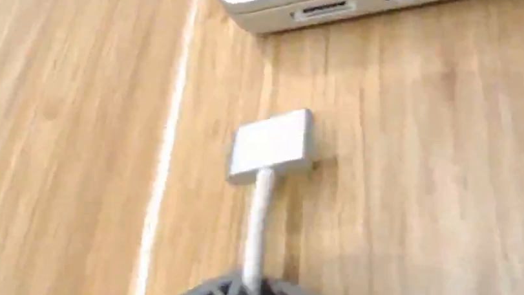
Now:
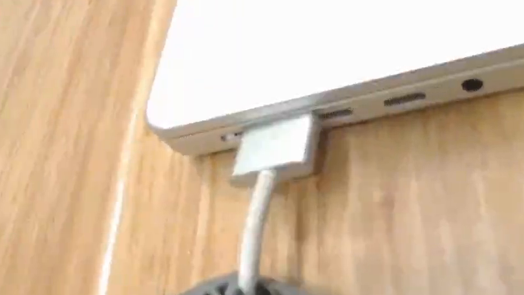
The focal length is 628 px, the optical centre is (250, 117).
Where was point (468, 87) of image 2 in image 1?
out of view
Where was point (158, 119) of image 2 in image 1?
out of view
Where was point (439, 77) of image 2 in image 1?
out of view
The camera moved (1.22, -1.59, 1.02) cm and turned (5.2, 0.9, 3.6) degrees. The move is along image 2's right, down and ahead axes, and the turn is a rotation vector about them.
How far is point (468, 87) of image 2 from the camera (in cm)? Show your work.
In image 1: out of view, so can't triangulate
Depth ~ 11.4 cm
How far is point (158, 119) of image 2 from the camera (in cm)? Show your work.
In image 1: out of view, so can't triangulate
Depth ~ 14.4 cm
